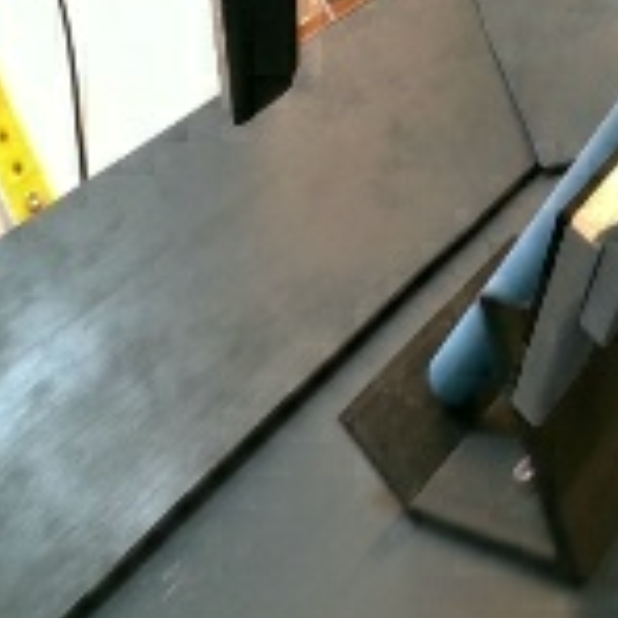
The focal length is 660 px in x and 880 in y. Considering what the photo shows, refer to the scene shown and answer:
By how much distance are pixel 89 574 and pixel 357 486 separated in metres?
0.147

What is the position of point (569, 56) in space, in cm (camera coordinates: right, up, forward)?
(19.7, 14.3, 48.7)

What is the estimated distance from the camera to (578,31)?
19.13 inches

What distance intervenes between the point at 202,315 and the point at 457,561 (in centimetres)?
23.6

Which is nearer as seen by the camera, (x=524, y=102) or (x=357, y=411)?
(x=357, y=411)

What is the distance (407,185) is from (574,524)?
1.051 ft

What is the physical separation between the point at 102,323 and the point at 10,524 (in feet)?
0.344

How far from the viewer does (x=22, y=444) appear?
0.371m

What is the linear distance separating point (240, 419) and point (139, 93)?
0.288m

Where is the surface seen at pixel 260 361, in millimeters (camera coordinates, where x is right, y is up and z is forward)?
(-29, -24, 404)

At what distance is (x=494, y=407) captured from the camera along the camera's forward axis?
0.271 meters

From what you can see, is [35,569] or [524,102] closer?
[35,569]

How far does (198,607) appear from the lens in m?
0.290

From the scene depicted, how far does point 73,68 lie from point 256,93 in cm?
38.5

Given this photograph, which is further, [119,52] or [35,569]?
[119,52]

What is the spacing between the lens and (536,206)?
0.455 m

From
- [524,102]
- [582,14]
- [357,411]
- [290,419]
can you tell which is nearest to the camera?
[357,411]

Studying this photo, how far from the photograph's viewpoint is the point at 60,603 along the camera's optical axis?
330 millimetres

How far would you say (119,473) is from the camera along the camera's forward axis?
36.5 cm

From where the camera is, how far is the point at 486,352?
257mm

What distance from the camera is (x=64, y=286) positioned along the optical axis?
1.395ft

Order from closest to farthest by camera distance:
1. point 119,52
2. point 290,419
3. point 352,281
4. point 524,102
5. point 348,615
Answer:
point 348,615
point 290,419
point 352,281
point 524,102
point 119,52

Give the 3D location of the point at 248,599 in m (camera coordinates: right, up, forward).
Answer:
(-0.025, -0.092, 0.274)
